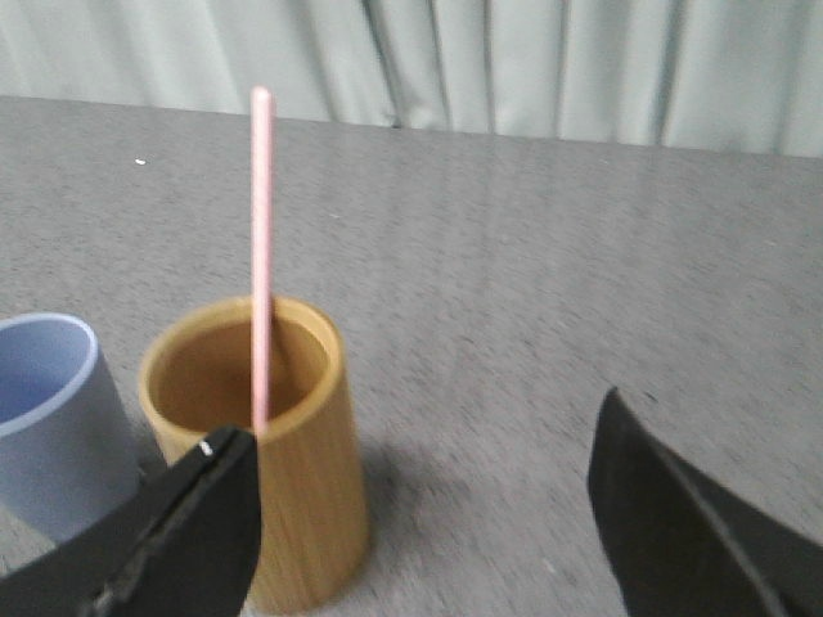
Input: If the image is split into two equal columns numbered 0 and 1 from the left, which holds the blue cup, column 0 or column 1?
(1) column 0
(2) column 1
Output: (1)
Input: To get the blue cup more centred, should the arm rotate the camera a bit right?
(1) yes
(2) no
Output: (2)
